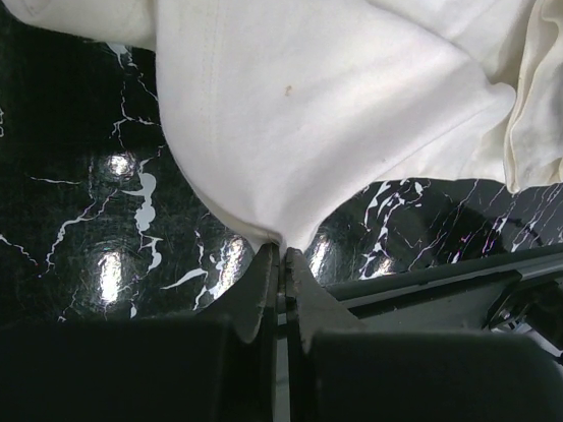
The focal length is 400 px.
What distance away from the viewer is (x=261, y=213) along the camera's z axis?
0.509 ft

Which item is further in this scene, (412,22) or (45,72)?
(412,22)

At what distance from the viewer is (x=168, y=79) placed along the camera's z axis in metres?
0.124

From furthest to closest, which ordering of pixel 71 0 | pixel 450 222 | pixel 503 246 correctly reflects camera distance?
pixel 503 246 → pixel 450 222 → pixel 71 0

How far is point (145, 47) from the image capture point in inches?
4.77

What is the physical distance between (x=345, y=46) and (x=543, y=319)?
0.488 m

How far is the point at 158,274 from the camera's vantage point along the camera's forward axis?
194 mm

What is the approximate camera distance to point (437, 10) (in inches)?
6.84

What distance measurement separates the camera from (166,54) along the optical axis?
119 mm

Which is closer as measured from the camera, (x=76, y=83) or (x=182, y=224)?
(x=76, y=83)

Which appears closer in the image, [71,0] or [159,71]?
[71,0]

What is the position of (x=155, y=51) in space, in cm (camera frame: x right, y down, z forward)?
(-4.0, -5.1, 12.5)

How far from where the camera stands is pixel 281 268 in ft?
0.379

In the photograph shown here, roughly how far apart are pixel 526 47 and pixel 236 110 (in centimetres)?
16.5

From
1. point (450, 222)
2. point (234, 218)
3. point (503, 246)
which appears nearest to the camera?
point (234, 218)

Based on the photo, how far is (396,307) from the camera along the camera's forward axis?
1.127ft

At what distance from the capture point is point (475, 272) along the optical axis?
395 mm

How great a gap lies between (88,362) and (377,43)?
0.162 metres

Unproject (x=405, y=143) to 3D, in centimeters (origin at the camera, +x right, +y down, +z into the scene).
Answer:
(6.0, -3.2, 18.9)

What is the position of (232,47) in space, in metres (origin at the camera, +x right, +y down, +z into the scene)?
(-0.016, -0.054, 0.130)

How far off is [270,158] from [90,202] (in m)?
0.073

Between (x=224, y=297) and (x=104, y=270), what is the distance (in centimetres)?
10.8

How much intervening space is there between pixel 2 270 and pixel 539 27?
0.272m
